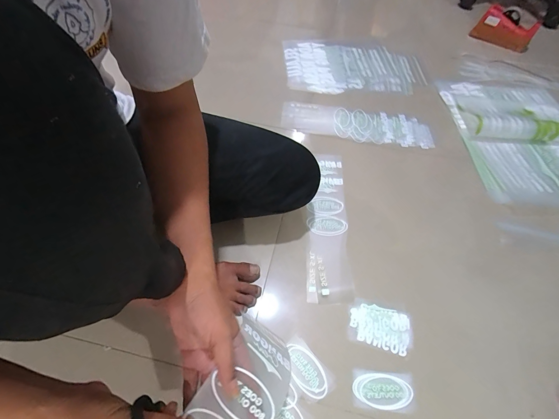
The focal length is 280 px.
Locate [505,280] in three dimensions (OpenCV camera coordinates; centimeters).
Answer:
(43.9, 13.8, 54.0)

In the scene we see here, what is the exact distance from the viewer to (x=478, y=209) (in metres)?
0.628

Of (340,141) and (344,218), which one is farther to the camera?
(340,141)

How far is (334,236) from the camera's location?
59.4 centimetres

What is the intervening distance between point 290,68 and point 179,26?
0.685m

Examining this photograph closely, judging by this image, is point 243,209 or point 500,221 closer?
point 243,209

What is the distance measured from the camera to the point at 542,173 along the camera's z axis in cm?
69.4

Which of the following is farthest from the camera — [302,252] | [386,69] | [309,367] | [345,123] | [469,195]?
[386,69]

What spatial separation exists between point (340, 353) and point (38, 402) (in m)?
0.393

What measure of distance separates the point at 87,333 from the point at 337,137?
2.227 ft

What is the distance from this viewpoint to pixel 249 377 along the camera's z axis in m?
0.327

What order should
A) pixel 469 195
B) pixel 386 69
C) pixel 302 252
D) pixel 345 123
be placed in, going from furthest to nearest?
pixel 386 69, pixel 345 123, pixel 469 195, pixel 302 252

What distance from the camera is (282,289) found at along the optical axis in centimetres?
52.2

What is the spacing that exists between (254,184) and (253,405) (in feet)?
1.003

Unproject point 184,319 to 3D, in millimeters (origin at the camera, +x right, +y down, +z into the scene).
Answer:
(-117, 136, 342)

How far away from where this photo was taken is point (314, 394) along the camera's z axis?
434mm

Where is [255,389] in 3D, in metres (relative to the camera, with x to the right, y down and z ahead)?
(-0.028, 0.210, 0.324)

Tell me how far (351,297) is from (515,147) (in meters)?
0.630

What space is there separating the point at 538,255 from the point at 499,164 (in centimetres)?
25.3

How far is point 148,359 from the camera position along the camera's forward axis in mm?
454

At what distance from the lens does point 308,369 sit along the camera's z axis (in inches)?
17.82

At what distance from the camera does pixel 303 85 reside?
2.875 ft
